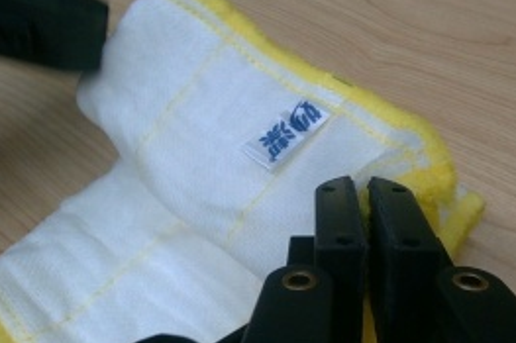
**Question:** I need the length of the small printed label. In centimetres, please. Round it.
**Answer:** 2cm

